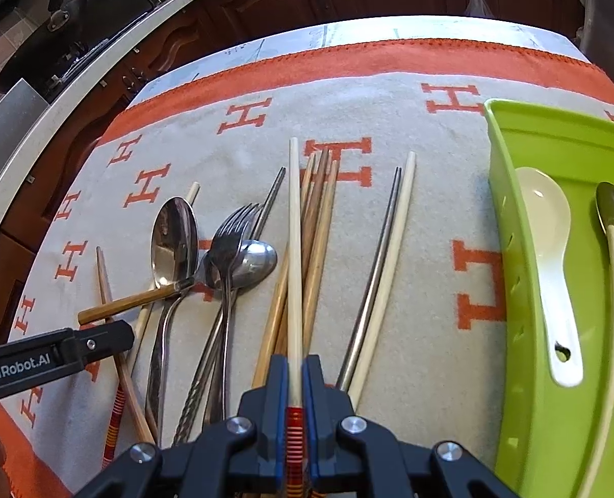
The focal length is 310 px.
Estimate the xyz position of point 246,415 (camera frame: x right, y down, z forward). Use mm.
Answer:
(-17, 48, 79)

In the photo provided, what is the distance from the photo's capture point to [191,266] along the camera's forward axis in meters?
0.173

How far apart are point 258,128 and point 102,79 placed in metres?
0.458

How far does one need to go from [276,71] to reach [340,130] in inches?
5.51

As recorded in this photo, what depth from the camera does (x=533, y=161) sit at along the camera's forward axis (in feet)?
0.439

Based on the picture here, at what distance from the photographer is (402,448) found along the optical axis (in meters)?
0.067

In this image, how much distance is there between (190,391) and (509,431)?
149mm

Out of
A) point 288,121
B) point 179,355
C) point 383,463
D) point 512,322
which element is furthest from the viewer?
point 288,121

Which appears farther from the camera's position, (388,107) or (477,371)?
(388,107)

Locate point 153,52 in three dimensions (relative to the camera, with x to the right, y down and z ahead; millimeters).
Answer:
(-340, -465, 548)

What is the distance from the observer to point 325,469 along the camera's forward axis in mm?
61

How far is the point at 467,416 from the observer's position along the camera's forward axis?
0.102m

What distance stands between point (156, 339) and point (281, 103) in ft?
0.686

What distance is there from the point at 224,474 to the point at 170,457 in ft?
0.065

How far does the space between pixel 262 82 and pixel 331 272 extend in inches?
8.95

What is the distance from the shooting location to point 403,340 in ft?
0.419

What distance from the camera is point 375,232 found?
0.159 meters

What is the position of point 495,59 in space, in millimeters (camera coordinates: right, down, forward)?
(175, -181, 211)

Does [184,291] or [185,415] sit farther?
[184,291]

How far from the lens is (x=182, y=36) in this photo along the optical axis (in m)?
0.631

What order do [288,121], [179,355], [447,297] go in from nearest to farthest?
1. [447,297]
2. [179,355]
3. [288,121]

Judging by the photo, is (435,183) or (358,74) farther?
(358,74)

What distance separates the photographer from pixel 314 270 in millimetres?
155
